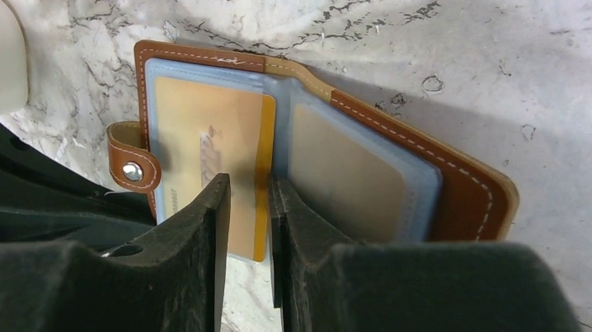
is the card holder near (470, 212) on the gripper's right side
yes

